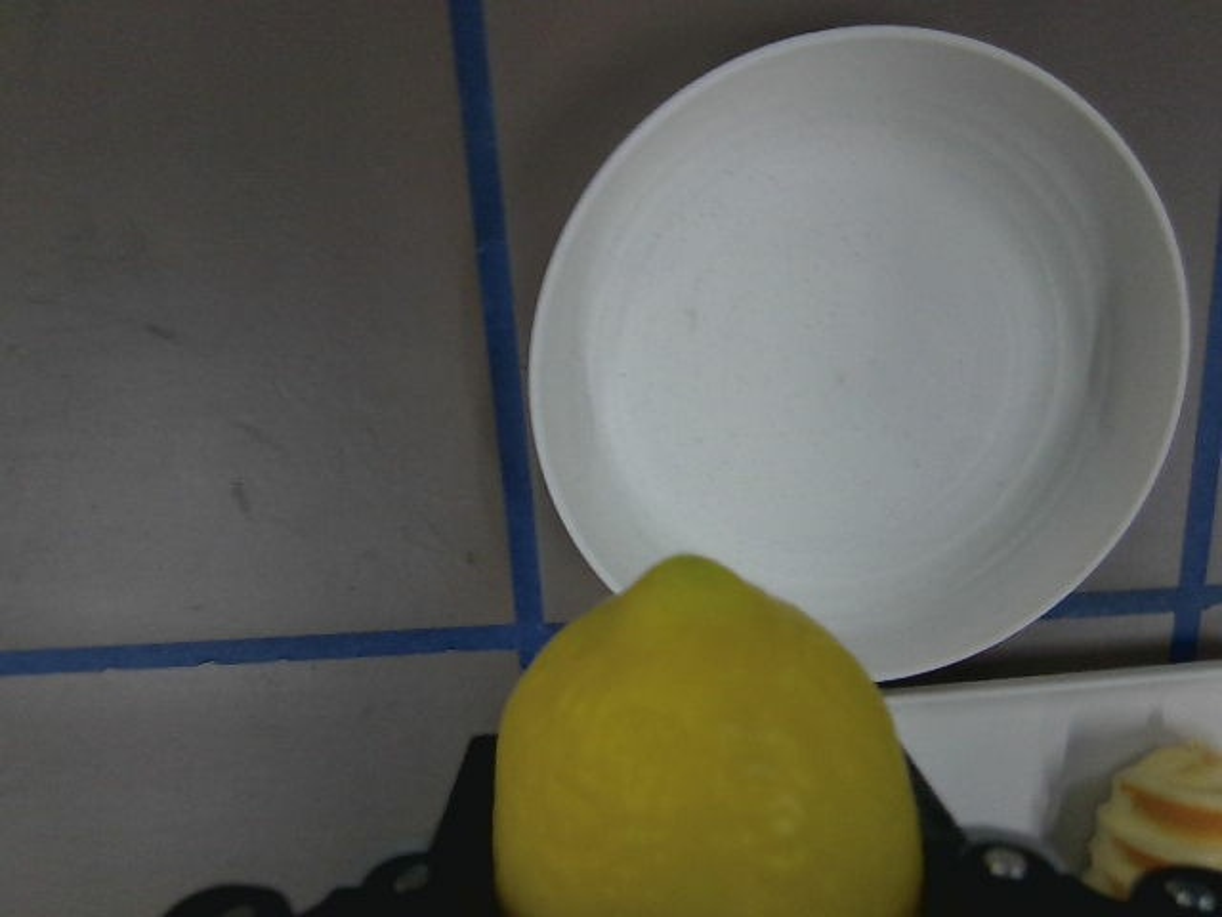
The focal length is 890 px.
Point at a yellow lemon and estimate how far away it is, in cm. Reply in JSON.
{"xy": [701, 755], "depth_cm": 11.4}
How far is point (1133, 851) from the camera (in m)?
0.308
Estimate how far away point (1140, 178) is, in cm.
25.2
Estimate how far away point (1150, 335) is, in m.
0.271
